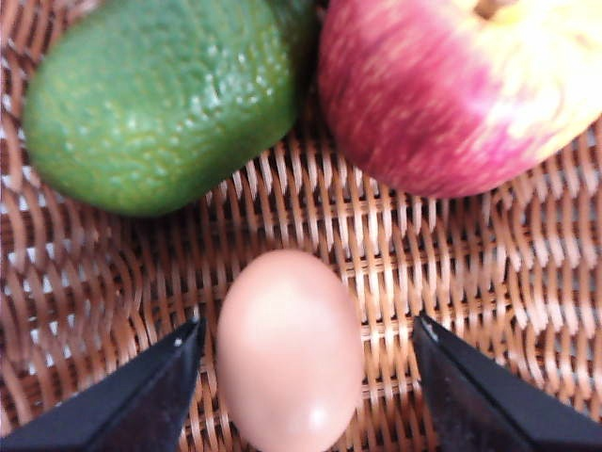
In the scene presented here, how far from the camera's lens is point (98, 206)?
11.1 cm

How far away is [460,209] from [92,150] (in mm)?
116

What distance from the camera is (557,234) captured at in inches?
5.34

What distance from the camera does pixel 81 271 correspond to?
0.127 metres

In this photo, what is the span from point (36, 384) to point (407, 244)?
0.389 feet

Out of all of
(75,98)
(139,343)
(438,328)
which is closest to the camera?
(75,98)

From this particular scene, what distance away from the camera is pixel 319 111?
0.147m

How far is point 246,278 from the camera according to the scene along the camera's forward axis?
0.121m

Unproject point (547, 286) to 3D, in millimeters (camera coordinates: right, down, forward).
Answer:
(77, 20, 141)

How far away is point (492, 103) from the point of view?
0.082 metres

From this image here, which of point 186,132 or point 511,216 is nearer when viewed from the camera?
point 186,132

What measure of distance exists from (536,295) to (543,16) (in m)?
0.094

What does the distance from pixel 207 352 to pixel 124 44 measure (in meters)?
0.099

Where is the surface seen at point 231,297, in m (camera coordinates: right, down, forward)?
(-0.023, 0.021, 0.122)

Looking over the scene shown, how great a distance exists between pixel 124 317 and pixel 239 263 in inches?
1.58

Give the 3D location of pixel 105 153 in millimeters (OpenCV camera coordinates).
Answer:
(-47, -16, 97)

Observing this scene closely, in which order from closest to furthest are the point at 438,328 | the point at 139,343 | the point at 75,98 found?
the point at 75,98 → the point at 438,328 → the point at 139,343

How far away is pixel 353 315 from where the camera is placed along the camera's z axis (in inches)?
4.81

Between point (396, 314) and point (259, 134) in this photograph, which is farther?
point (396, 314)

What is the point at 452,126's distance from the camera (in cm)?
8.5

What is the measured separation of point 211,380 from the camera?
148mm

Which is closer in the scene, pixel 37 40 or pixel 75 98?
pixel 75 98
